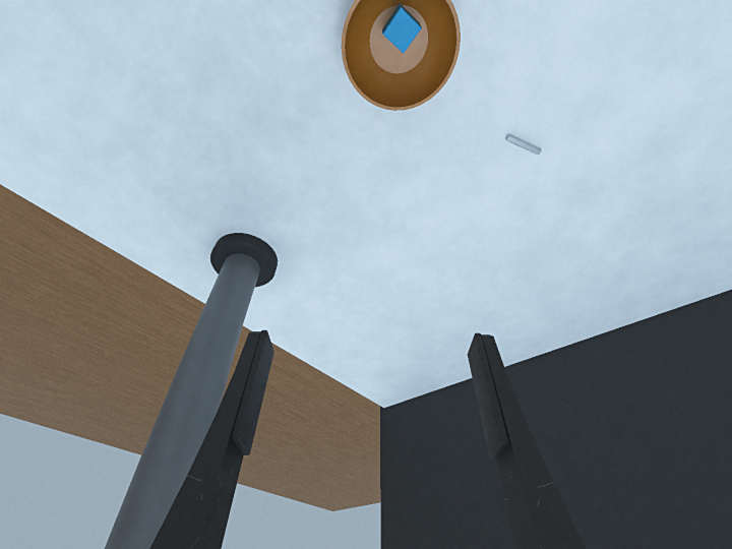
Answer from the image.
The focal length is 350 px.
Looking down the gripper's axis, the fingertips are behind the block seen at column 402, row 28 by 27.2 cm.
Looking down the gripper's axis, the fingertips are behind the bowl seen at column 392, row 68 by 29.6 cm.
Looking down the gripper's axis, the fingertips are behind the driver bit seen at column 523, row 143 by 29.3 cm.
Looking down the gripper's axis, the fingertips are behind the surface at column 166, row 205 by 30.2 cm.
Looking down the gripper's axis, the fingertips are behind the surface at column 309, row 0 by 30.1 cm.
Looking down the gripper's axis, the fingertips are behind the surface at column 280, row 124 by 30.1 cm.
